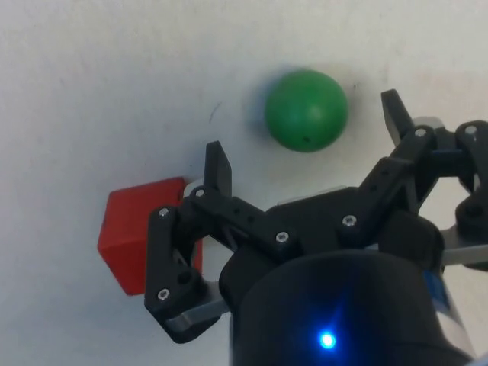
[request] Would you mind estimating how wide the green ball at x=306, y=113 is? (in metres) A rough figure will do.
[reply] About 0.04 metres, judging by the image.
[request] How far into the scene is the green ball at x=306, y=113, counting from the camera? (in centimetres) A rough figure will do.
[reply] That's 23 centimetres.
